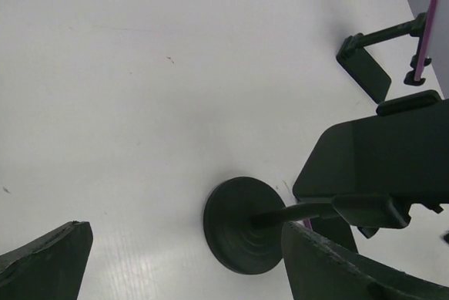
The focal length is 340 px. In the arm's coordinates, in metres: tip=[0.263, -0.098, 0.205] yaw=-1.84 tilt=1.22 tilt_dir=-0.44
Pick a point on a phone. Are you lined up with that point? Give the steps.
Phone: at (410, 150)
Spot straight below the gripper: (97, 263)
Offset right in the image ≈ 0.122 m
Offset up in the image ≈ 0.049 m
Image right, in the arm's axes = (cos(yaw), sin(yaw)) = (cos(-1.84), sin(-1.84)) = (-0.266, -0.964)
Image up, in the arm's axes = (-sin(yaw), cos(yaw)) = (0.964, -0.266)
Move = offset right × image right + offset up × image up = 0.122 × (-0.266, -0.964) + 0.049 × (0.964, -0.266) = (0.015, -0.131) m
Goal = tip + move = (0.263, -0.098) + (0.015, -0.131) = (0.278, -0.229) m
Length of the move = √(0.015² + (-0.131)²) = 0.132 m
Lined up (within 0.02 m)? 0.132 ≥ 0.02, so no
